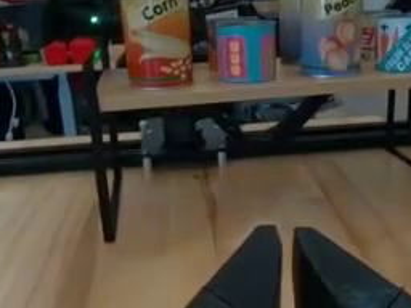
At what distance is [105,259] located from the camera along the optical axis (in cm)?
51.2

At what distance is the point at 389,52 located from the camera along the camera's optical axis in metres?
0.549

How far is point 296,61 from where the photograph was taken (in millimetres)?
619

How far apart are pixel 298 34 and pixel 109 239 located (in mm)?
315

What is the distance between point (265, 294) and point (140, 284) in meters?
0.406

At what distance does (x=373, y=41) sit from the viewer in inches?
22.38

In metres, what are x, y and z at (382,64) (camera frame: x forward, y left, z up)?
(0.559, -0.195, 0.098)

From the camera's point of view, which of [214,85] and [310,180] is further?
[310,180]

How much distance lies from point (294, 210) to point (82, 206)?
0.257 m

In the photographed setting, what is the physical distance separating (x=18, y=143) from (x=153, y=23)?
1.704 feet

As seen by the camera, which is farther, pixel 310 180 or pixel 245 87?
pixel 310 180

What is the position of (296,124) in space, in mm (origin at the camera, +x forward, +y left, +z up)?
(764, -136, 44)

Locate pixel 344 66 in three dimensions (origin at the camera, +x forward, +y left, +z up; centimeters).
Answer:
(53.5, -14.6, 9.1)

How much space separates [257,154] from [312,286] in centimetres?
69.0

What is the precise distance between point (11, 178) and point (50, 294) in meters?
0.332

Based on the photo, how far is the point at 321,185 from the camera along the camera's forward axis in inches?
25.71

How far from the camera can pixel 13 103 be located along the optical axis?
103.11 inches

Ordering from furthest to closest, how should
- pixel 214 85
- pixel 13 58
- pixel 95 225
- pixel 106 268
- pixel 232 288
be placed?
pixel 13 58
pixel 95 225
pixel 214 85
pixel 106 268
pixel 232 288

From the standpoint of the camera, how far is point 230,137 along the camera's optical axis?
2.537 ft

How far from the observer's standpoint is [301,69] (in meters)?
0.567

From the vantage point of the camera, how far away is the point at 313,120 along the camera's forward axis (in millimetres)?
832

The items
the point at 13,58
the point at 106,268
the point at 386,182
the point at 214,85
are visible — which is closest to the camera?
the point at 106,268

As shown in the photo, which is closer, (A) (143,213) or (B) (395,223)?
(B) (395,223)
